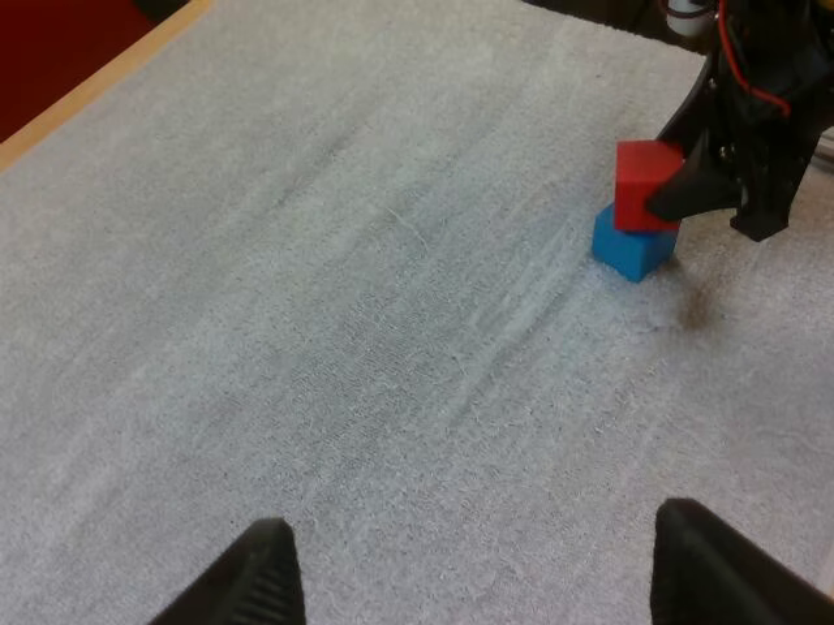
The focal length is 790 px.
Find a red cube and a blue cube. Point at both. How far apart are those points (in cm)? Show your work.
Red cube: at (647, 163), depth ≈ 47.1 cm
Blue cube: at (635, 254), depth ≈ 51.0 cm
Offset across the image ≈ 5.0 cm
Depth offset = 51.0 - 47.1 = 3.9 cm
Total distance = √(offset across the image² + depth offset²) = √(5.0² + 3.9²) = 6.3 cm
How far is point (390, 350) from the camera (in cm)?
51.6
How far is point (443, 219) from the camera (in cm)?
58.1
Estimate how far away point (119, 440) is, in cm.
49.3
